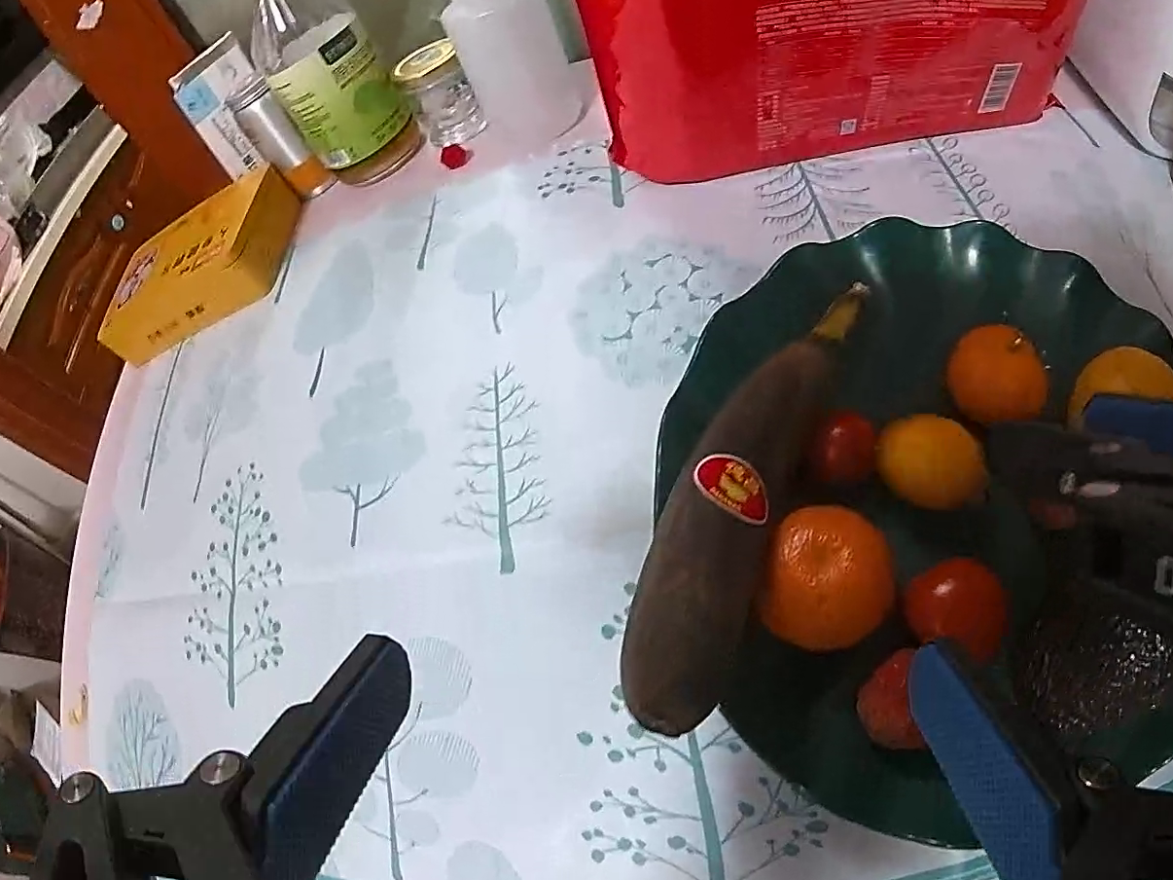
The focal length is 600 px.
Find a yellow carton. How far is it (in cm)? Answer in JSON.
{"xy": [189, 280], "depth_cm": 29.8}
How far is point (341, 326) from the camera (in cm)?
30.0
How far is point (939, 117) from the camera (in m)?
0.26
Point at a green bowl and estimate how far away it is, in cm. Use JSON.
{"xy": [929, 271], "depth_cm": 22.5}
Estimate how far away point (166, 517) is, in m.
0.28
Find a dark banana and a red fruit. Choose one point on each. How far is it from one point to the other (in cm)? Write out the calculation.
Dark banana: at (725, 513), depth ≈ 16.6 cm
Red fruit: at (884, 700), depth ≈ 15.9 cm
Offset in the image plane ≈ 7.4 cm
Depth offset = 16.6 - 15.9 = 0.7 cm
Straight-line distance = √(offset in the image plane² + depth offset²) = √(7.4² + 0.7²) = 7.4 cm
